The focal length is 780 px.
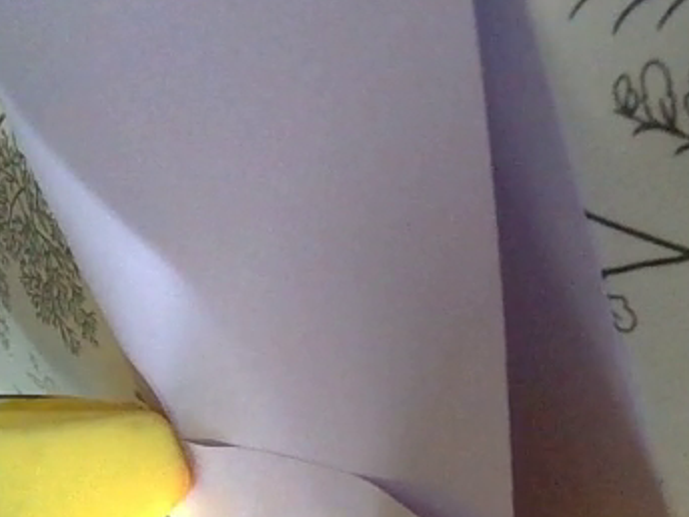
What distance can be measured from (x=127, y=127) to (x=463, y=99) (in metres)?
0.058

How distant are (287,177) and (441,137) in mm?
23

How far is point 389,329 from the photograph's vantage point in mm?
82

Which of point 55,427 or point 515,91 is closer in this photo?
point 515,91

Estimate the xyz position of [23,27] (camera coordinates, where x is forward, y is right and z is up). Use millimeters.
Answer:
(122, -47, 34)

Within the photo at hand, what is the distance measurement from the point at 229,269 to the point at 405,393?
0.031 meters

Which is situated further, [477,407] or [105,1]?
[105,1]

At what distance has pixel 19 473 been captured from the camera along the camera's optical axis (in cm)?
11.5

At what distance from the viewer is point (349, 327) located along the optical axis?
8.7 cm

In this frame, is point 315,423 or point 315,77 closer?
point 315,77

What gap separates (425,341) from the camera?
0.079m

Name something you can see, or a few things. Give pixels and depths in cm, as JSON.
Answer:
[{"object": "folded lavender paper", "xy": [237, 151], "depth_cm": 9.2}]

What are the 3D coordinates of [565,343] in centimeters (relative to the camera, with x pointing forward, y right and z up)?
(6.6, 1.9, -0.7)

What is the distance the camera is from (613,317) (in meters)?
0.061

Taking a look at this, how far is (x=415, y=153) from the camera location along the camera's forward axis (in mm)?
71

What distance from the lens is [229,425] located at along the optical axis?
118 millimetres

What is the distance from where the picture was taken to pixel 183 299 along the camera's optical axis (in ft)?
0.374

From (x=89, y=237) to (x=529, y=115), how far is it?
0.291 ft
